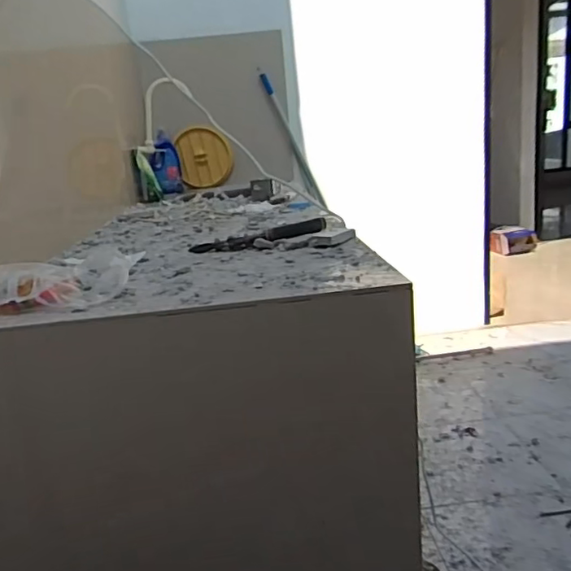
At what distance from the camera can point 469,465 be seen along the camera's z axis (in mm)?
1519

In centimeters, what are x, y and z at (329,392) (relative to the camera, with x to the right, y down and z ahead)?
(5.9, 14.2, 74.8)

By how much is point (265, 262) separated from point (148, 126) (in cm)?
128.6

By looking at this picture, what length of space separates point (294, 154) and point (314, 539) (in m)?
1.682

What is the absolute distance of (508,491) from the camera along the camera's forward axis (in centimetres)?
142.5

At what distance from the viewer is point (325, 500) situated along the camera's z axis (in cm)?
78.5

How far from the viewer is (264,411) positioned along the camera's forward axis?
807 mm

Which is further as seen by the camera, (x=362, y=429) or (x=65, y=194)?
(x=65, y=194)

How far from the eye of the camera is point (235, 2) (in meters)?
2.193

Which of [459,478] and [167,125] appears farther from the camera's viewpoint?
[167,125]

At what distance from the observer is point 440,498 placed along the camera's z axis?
4.746 feet

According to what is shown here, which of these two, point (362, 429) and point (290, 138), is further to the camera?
point (290, 138)

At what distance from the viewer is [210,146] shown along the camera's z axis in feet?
7.209

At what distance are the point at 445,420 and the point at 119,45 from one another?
1.604 metres

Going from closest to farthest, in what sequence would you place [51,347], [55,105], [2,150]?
[51,347], [55,105], [2,150]

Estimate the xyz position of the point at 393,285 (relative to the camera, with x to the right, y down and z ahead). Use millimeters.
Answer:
(133, -1, 693)

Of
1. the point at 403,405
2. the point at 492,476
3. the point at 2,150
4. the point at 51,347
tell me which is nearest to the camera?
the point at 403,405

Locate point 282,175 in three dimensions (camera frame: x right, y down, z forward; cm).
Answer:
(-1.1, -43.5, 221.9)

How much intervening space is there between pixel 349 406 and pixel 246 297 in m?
0.200

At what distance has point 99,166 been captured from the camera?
2139mm

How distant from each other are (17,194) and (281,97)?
3.878 ft

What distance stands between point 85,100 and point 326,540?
5.845 feet

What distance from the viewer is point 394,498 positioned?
2.432 feet
